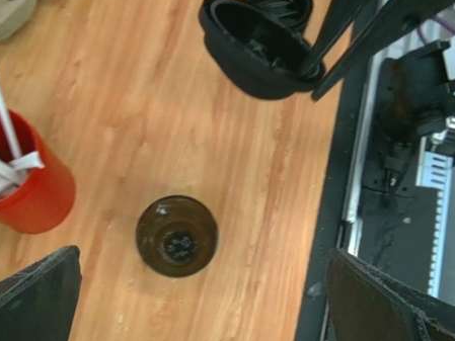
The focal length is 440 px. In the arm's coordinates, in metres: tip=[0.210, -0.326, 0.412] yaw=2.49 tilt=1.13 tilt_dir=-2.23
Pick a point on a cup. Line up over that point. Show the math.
Cup: at (33, 208)
Spot straight below the gripper: (197, 300)
Gap right in the image ≈ -0.178 m
Gap up in the image ≈ 0.090 m
Image right, in the arm's axes = (cos(yaw), sin(yaw)) = (cos(2.49), sin(2.49)) = (-0.795, 0.606)
Image up, in the arm's axes = (-sin(yaw), cos(yaw)) = (-0.606, -0.795)
Move = gap right × image right + gap up × image up = -0.178 × (-0.795, 0.606) + 0.090 × (-0.606, -0.795) = (0.087, -0.179) m
New position = tip + move = (0.210, -0.326) + (0.087, -0.179) = (0.297, -0.505) m
Length of the move = √(0.087² + (-0.179)²) = 0.199 m
Lined up already (within 0.02 m)? 0.199 ≥ 0.02, so no
